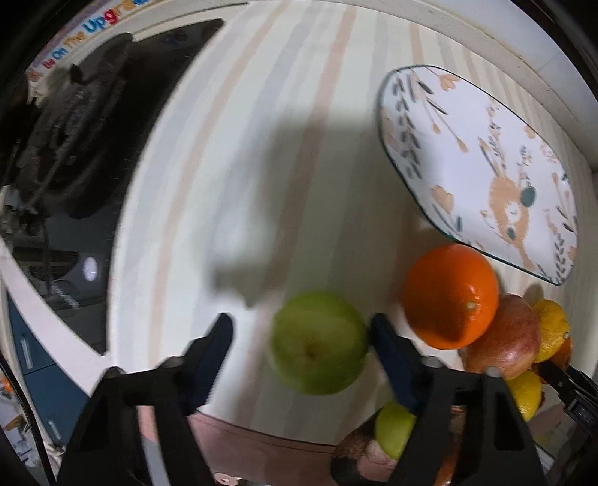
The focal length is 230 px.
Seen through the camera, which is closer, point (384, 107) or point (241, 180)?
point (384, 107)

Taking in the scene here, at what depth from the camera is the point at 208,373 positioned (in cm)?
7.7

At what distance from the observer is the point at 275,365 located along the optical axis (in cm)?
9.5

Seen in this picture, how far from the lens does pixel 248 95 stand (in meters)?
0.16

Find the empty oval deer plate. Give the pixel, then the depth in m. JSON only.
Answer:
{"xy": [478, 168], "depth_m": 0.136}

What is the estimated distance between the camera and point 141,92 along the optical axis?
16.1cm

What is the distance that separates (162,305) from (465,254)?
198mm

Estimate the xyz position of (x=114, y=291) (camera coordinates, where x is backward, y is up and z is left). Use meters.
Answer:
(-0.146, -0.039, 0.157)

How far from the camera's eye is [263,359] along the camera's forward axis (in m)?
0.14

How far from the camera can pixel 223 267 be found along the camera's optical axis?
14.4 centimetres

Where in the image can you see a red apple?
(501, 337)

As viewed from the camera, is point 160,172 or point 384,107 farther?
point 160,172

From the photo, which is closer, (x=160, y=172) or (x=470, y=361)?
(x=470, y=361)

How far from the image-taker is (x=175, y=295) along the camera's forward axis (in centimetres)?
14.4

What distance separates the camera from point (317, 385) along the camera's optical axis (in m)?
0.09

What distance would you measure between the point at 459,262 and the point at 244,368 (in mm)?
148

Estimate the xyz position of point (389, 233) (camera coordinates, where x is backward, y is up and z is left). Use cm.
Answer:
(-14.2, 0.7, -5.9)

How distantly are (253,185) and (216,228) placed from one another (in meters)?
0.04

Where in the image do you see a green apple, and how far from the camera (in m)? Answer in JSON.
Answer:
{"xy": [319, 342], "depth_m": 0.088}

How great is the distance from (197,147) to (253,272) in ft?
0.34
